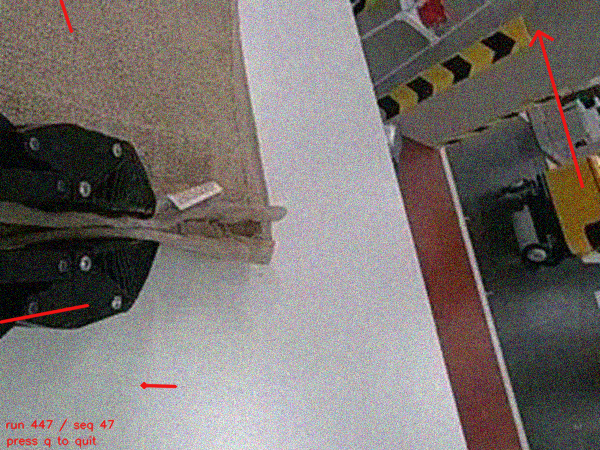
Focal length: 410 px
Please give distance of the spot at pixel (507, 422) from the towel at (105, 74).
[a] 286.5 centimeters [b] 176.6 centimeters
[a] 286.5 centimeters
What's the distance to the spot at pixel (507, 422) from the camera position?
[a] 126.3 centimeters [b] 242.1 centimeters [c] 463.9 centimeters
[b] 242.1 centimeters
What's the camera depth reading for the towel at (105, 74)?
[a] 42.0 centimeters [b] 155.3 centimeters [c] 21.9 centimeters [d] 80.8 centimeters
[c] 21.9 centimeters
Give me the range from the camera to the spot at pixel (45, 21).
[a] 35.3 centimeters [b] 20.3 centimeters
[b] 20.3 centimeters
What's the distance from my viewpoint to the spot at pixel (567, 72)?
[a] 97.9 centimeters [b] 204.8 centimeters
[b] 204.8 centimeters
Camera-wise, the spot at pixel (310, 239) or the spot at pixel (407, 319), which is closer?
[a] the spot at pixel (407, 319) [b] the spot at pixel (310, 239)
[b] the spot at pixel (310, 239)
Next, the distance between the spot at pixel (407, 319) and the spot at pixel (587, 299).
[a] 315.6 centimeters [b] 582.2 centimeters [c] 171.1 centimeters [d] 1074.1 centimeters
[b] 582.2 centimeters
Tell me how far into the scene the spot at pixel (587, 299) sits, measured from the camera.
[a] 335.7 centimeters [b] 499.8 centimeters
[b] 499.8 centimeters
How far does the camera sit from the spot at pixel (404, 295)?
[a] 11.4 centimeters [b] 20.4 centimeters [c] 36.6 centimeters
[c] 36.6 centimeters
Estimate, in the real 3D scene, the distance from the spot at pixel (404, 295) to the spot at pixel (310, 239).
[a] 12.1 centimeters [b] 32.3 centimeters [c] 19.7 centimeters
[a] 12.1 centimeters
